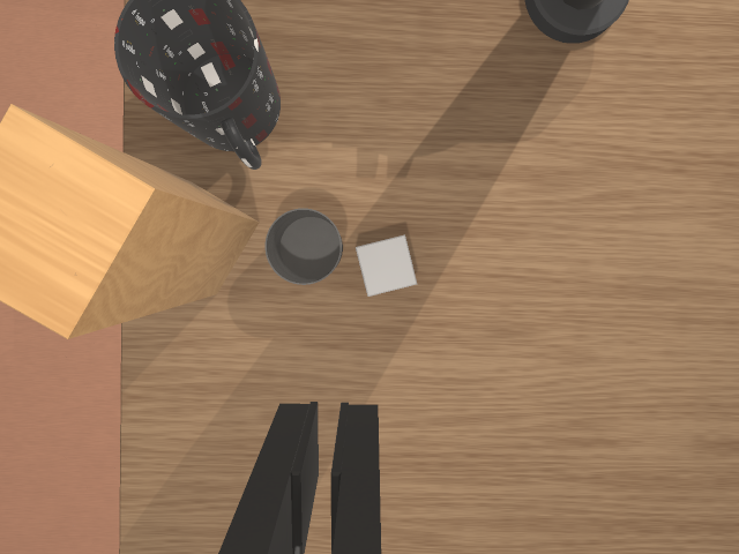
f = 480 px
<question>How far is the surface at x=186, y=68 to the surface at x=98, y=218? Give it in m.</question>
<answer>0.263 meters</answer>
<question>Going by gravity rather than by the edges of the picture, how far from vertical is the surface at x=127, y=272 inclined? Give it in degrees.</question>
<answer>0°</answer>
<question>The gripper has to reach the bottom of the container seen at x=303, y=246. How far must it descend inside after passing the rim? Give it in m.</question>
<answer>0.064 meters</answer>
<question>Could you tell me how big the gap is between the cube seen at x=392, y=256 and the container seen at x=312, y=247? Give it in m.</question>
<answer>0.011 meters</answer>
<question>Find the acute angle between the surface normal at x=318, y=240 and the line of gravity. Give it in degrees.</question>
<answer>0°</answer>
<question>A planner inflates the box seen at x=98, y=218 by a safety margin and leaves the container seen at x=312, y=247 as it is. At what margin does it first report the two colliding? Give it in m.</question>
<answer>0.023 meters</answer>
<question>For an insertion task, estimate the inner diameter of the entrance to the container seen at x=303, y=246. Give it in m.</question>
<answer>0.057 meters</answer>
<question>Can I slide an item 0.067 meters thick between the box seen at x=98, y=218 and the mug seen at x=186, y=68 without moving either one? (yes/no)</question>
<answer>no</answer>
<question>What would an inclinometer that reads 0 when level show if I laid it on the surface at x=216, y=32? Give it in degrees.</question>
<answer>88°</answer>
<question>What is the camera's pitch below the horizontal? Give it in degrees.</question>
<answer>87°</answer>
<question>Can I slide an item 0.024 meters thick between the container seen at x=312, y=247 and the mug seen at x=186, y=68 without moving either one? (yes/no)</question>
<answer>yes</answer>
